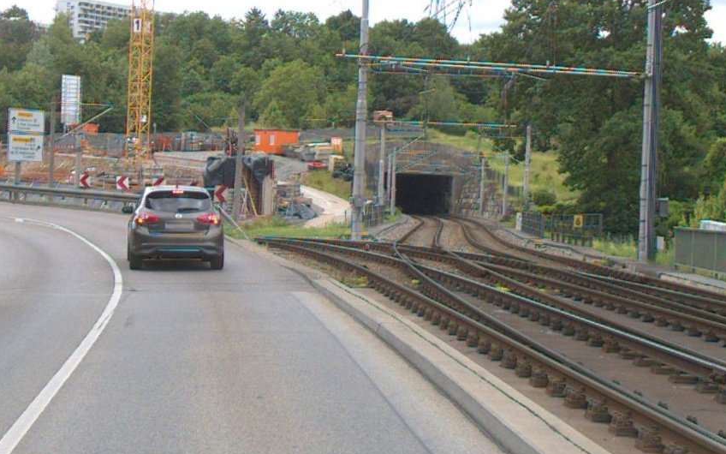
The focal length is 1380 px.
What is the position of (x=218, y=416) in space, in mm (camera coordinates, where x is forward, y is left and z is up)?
(9279, 971, -1213)

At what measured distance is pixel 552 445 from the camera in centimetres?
794

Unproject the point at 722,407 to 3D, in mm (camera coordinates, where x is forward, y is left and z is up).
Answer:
(11180, -2814, -1348)

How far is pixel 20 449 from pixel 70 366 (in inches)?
149

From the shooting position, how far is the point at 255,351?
1308cm

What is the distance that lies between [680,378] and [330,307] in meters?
6.53

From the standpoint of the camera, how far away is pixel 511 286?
2391 cm

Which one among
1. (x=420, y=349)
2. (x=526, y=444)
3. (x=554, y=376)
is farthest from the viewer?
(x=420, y=349)

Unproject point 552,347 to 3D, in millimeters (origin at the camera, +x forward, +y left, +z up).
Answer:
(14645, -1966, -1188)

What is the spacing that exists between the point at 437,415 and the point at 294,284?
505 inches

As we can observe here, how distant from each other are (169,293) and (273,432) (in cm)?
1174

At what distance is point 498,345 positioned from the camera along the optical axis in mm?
13923

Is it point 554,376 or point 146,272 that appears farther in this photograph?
point 146,272

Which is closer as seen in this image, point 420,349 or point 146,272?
point 420,349

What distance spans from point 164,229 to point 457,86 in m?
27.6

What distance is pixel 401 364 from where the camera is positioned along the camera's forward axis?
12.4 m

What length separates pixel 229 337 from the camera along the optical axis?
564 inches

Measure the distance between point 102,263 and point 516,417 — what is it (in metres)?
19.2

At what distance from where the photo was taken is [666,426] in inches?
362

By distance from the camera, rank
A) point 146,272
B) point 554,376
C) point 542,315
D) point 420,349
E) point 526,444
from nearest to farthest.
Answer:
point 526,444 → point 554,376 → point 420,349 → point 542,315 → point 146,272

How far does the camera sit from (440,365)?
37.8ft

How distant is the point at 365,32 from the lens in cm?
5700

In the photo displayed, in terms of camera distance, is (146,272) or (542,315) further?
(146,272)
